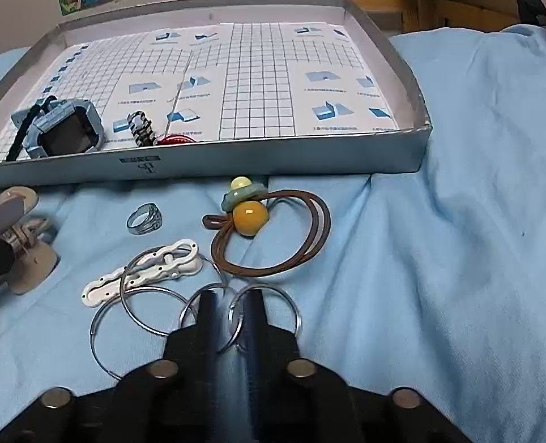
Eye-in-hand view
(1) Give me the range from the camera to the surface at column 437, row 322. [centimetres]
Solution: 10.1
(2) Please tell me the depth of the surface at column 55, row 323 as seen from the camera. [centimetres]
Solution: 11.5
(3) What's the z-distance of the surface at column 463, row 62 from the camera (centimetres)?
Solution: 25.3
